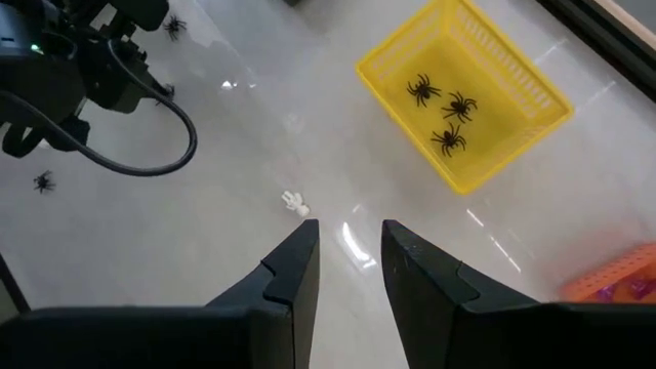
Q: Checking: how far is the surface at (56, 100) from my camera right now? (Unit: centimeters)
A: The camera is 24.8 centimeters from the surface at (56, 100).
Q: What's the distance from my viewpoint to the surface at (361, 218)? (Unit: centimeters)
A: It's about 35.3 centimeters away.
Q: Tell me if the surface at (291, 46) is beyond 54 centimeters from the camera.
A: No.
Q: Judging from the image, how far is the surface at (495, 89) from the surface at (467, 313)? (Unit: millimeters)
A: Somewhere around 320 millimeters.
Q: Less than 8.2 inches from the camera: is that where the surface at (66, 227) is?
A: No.
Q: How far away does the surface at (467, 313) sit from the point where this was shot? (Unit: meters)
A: 0.058 meters, roughly.
